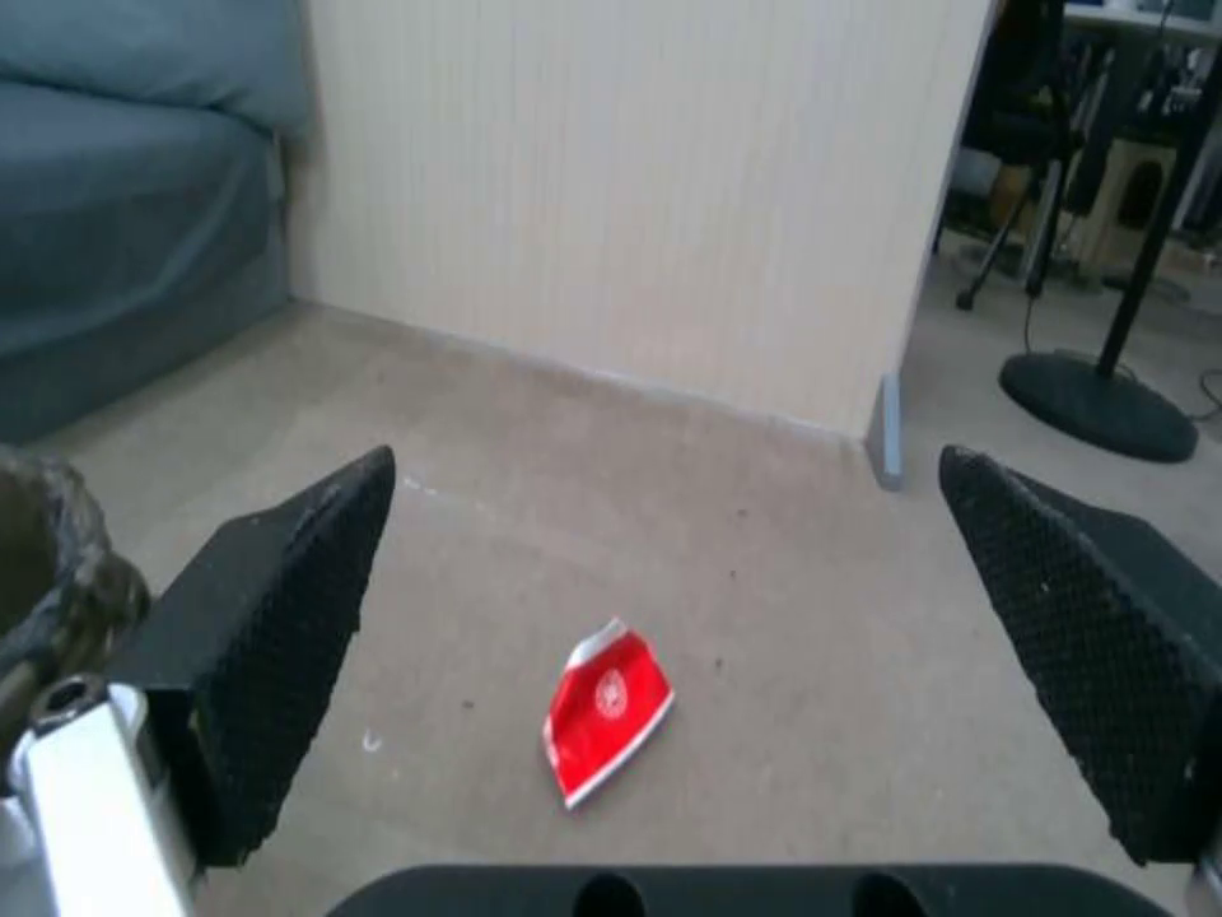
The estimate for the length of the red-and-white paper carton is 14.7 centimetres.
The camera depth at the red-and-white paper carton is 64.9 centimetres.
